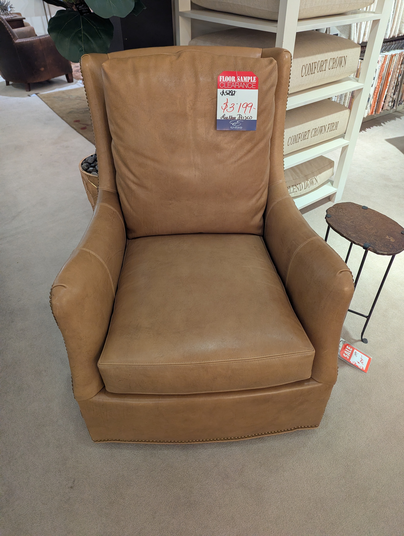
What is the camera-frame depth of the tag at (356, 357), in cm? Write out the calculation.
Edge pixels: (338, 346), (369, 366)
Physical size parallel to the image plane ~ 14.5 cm
Apparent size = sqrt((369 - 338)**2 + (366 - 346)**2) = 37 px
Focal length ~ 370 px
Depth = focal length * physical size / apparent size = 370 * 14.5 / 37 = 145.0 cm
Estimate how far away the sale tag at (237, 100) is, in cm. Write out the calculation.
Edge pixels: (237, 71), (237, 130)
Physical size parallel to the image plane ~ 18.7 cm
Apparent size = 130 - 71 = 59 px
Depth = focal length * physical size / apparent size = 370 * 18.7 / 59 = 117.3 cm
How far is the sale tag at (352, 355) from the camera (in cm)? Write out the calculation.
Edge pixels: (338, 346), (369, 366)
Physical size parallel to the image plane ~ 14.5 cm
Apparent size = sqrt((369 - 338)**2 + (366 - 346)**2) = 37 px
Depth = focal length * physical size / apparent size = 370 * 14.5 / 37 = 145.0 cm
